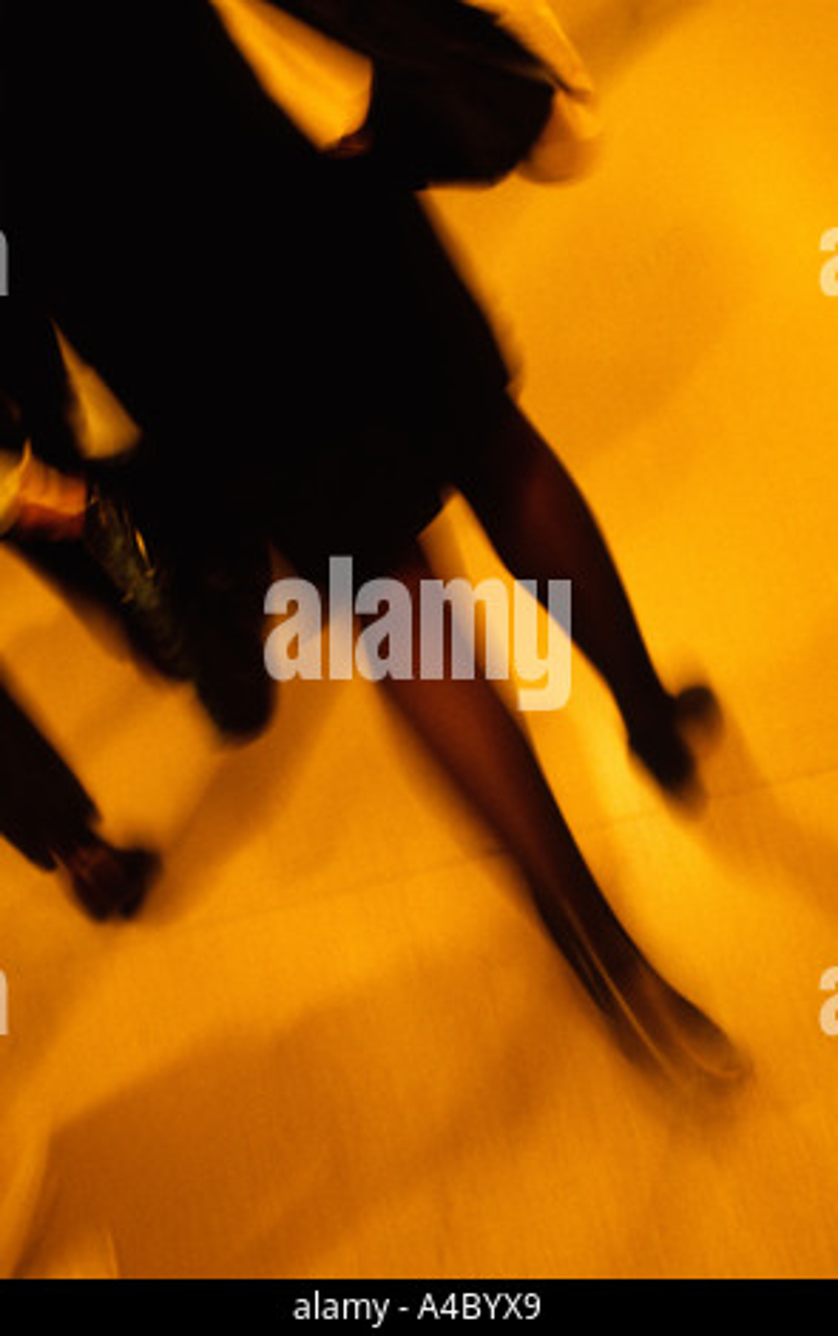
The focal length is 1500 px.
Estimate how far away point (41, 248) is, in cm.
101.6
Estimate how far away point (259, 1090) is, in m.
1.402
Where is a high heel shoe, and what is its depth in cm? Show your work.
Pixel: (651, 1013)
Opposite edges: (546, 916), (737, 1087)
Apparent span = √((737 - 546)² + (1087 - 916)²) = 256 px
True span ≈ 22.0 cm
Distance = focal length · true span / apparent span = 1500 · 22.0 / 256 = 128.9 cm
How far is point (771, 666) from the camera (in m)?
1.479
